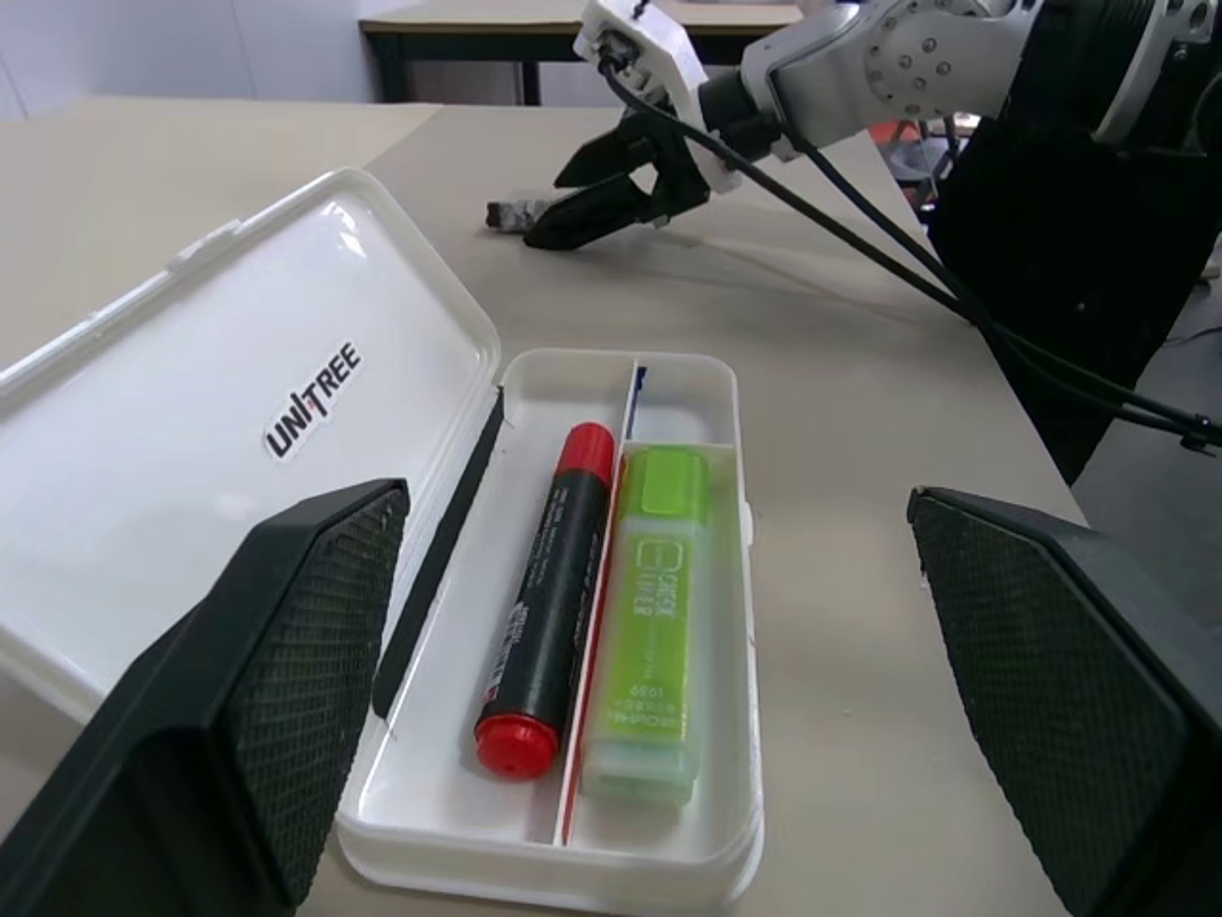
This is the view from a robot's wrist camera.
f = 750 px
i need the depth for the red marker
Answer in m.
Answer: ~0.172 metres
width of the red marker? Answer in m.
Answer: ~0.017 metres
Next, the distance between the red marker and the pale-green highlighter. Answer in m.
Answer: ~0.025 metres
